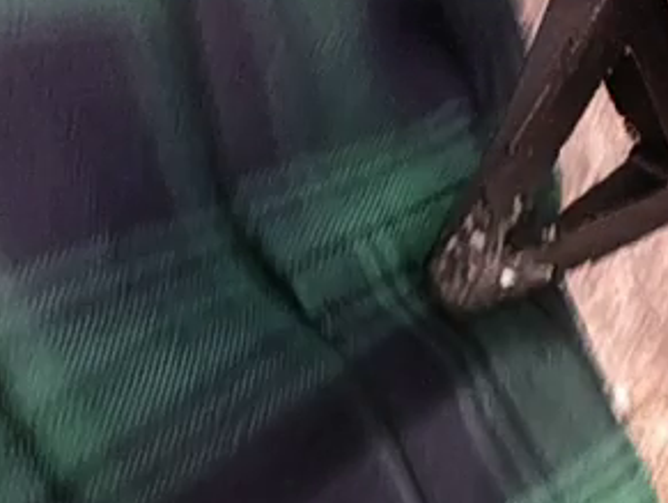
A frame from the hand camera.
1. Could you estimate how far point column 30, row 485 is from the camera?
Point column 30, row 485 sits about 12.1 centimeters away.
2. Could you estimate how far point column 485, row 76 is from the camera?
Point column 485, row 76 sits about 19.5 centimeters away.
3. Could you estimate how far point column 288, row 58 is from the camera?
Point column 288, row 58 sits about 16.7 centimeters away.
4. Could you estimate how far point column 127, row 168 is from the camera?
Point column 127, row 168 sits about 14.5 centimeters away.
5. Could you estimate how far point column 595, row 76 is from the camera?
Point column 595, row 76 sits about 14.8 centimeters away.
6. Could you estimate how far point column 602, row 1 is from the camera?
Point column 602, row 1 sits about 14.3 centimeters away.
